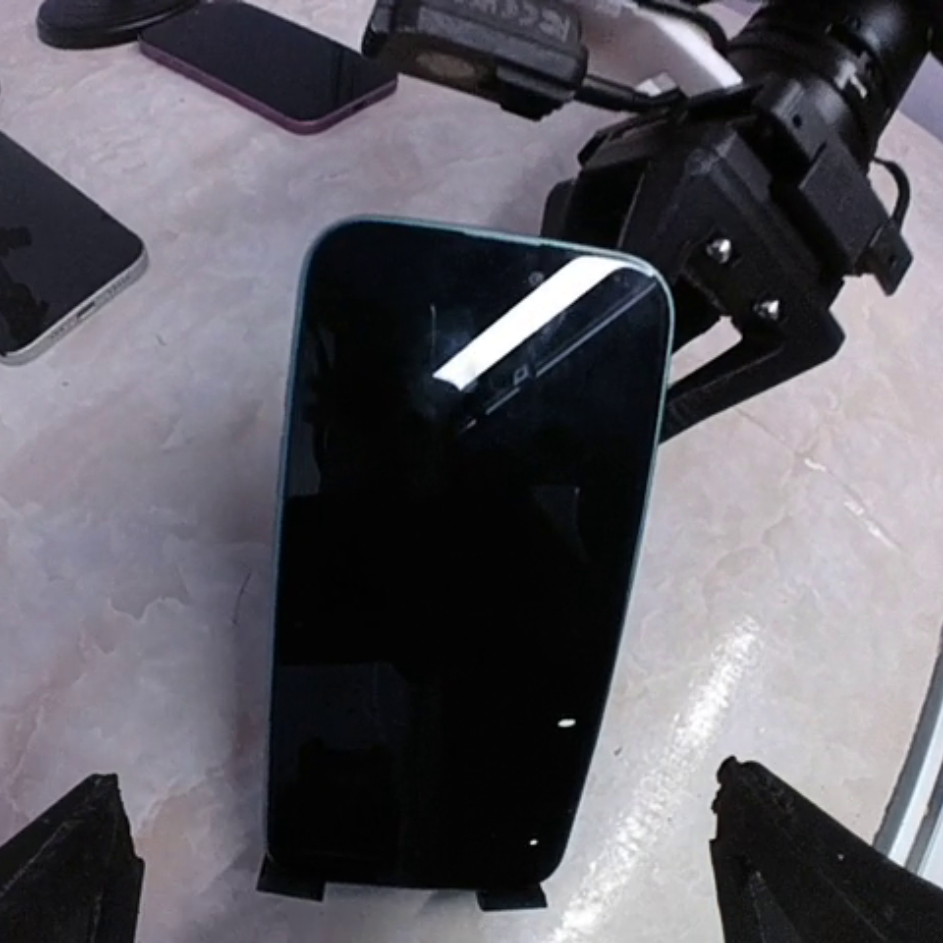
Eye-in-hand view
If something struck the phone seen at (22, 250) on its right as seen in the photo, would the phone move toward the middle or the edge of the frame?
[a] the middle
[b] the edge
b
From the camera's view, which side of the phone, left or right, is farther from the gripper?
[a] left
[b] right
a
